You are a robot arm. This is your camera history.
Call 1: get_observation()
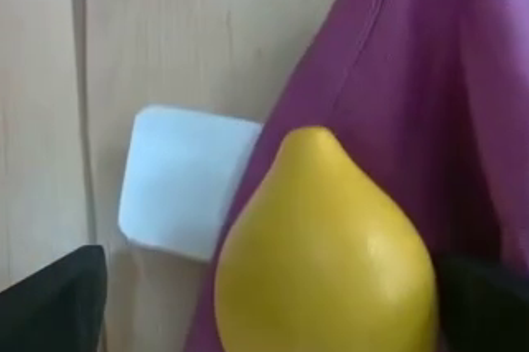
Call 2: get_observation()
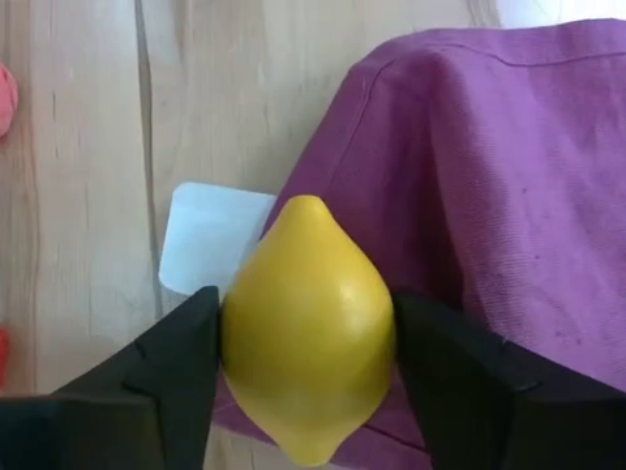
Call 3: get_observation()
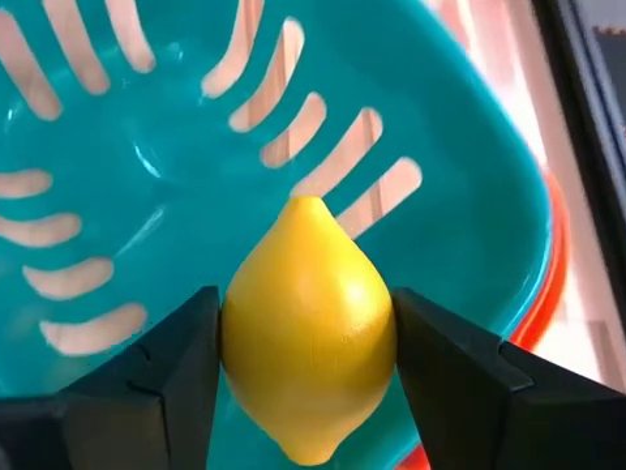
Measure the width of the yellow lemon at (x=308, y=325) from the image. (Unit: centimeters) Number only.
4.4
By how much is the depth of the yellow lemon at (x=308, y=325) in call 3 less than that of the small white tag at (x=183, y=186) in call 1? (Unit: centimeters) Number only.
4.2
